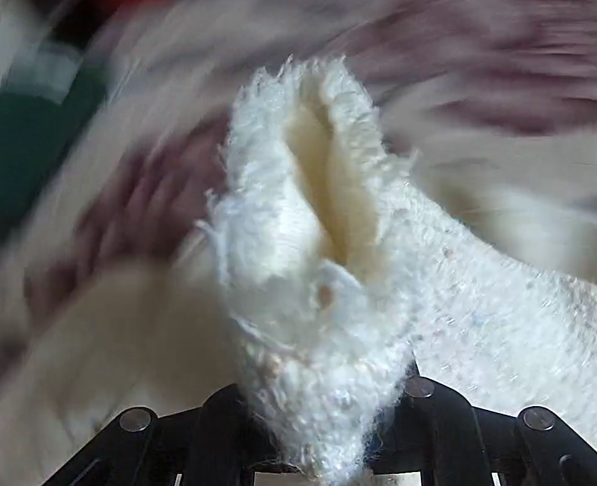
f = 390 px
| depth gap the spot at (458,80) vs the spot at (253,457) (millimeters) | 188 |
